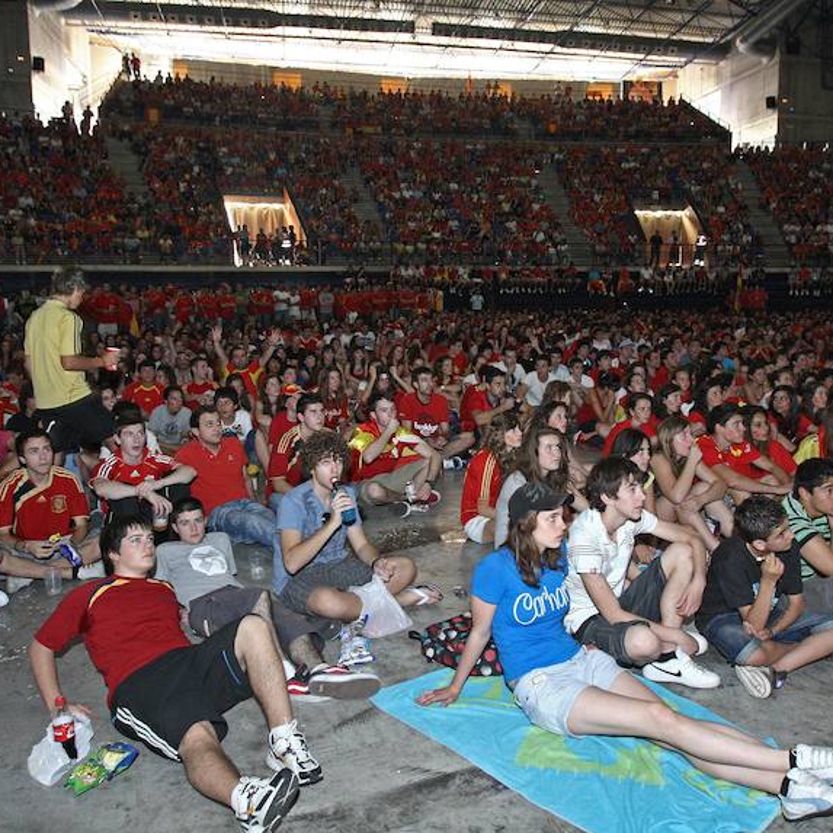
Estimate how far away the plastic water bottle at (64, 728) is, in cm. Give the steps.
Opposite edges: (61, 696), (68, 758)
Actual span ≈ 29.1 cm
Apparent span = √((68 - 61)² + (758 - 696)²) = 62 px
Focal length ≈ 810 px
Distance from the camera = focal length × actual span / apparent span = 810 × 29.1 / 62 = 380.2 cm
